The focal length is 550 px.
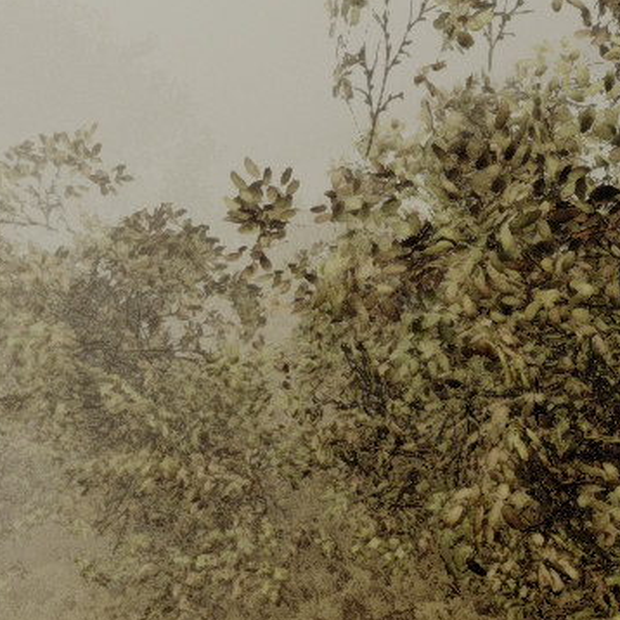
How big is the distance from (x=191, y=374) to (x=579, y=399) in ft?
16.0

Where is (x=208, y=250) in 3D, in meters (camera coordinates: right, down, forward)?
(-1.11, -0.66, 6.38)

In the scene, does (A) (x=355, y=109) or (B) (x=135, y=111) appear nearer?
(B) (x=135, y=111)

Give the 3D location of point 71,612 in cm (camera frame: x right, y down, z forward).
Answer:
(-402, 517, 965)

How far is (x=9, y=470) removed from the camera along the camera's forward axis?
1103 cm

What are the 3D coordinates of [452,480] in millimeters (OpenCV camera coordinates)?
(1499, 1776, 5595)

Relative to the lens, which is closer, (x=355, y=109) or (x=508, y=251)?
(x=508, y=251)

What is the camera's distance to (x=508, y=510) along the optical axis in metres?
2.52

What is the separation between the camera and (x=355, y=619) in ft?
25.6

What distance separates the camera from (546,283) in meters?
3.29

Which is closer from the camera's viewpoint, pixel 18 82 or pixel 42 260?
pixel 42 260

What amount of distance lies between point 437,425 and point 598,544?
1454mm

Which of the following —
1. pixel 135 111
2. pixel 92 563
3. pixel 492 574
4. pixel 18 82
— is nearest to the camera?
pixel 492 574

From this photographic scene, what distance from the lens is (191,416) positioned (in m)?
7.05

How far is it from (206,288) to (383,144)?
3021 millimetres

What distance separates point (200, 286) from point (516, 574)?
1628cm

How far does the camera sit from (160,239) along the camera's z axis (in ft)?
22.1

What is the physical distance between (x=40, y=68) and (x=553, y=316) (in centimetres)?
2786

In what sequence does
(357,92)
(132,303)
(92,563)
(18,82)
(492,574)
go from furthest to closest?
1. (357,92)
2. (18,82)
3. (132,303)
4. (92,563)
5. (492,574)

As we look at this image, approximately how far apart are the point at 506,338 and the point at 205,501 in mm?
4996

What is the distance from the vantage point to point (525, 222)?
7.65 ft
